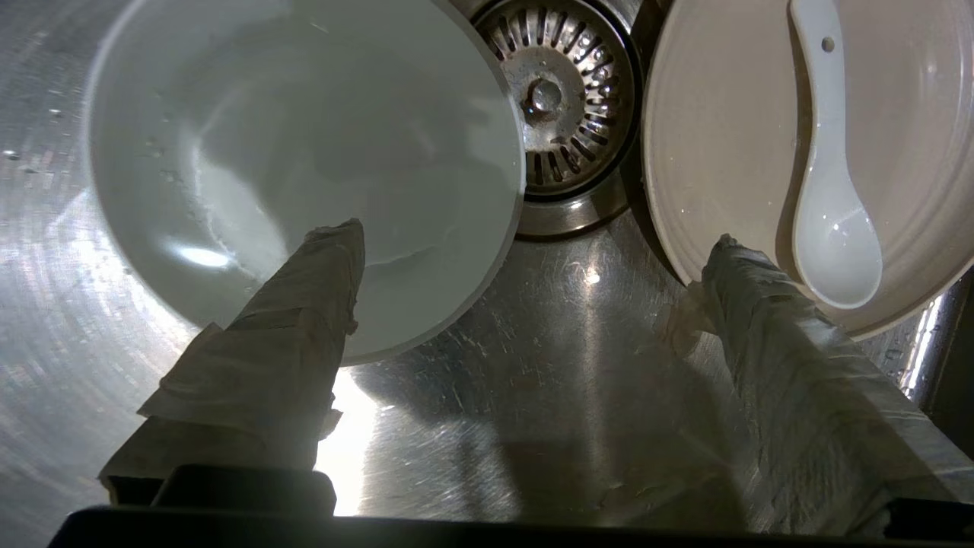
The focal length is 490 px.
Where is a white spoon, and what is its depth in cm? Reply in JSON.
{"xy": [834, 191], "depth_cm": 22.4}
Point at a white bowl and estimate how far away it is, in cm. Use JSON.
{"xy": [305, 152], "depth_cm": 16.7}
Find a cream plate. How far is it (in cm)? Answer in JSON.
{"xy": [723, 152], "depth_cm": 21.5}
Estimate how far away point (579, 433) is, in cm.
23.8
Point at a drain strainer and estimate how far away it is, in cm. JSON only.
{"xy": [559, 99], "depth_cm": 19.9}
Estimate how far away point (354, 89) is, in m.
0.163
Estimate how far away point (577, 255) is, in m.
0.225
